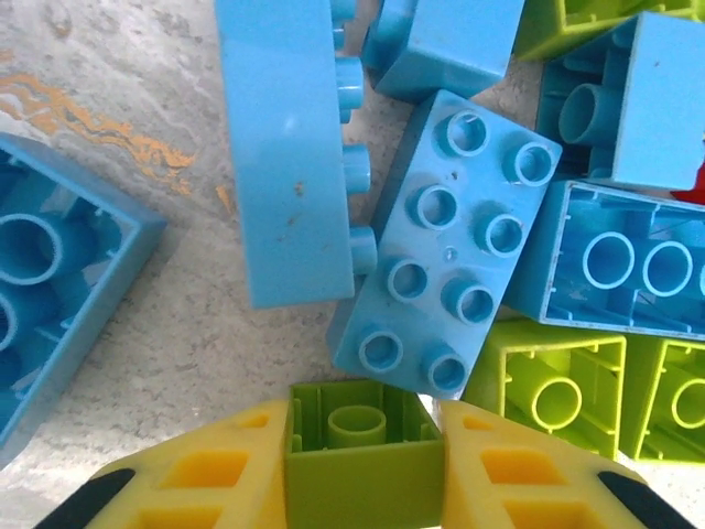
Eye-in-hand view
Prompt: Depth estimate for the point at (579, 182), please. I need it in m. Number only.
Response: 0.092

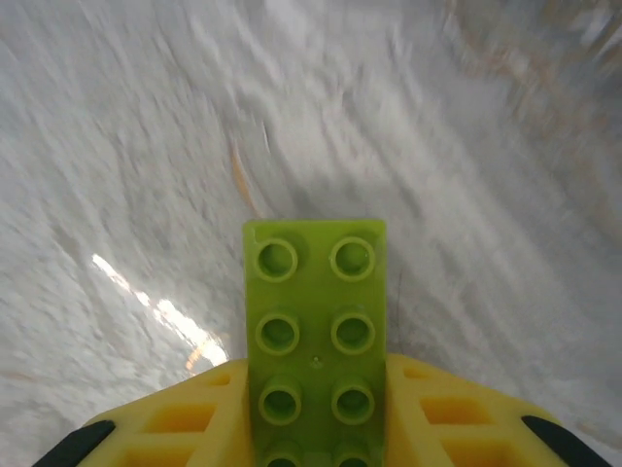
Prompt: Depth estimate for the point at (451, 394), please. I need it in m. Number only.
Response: 0.071

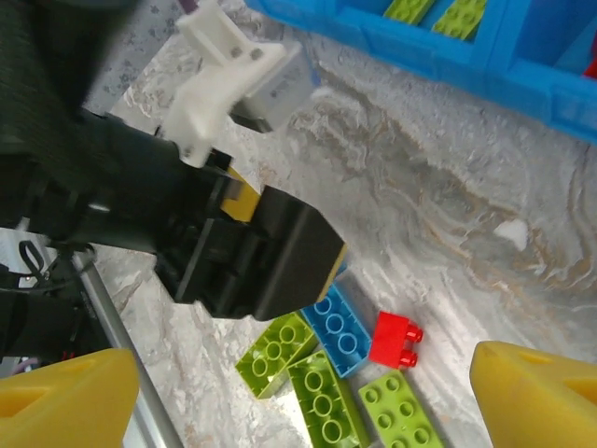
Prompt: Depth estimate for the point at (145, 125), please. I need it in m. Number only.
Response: 0.480

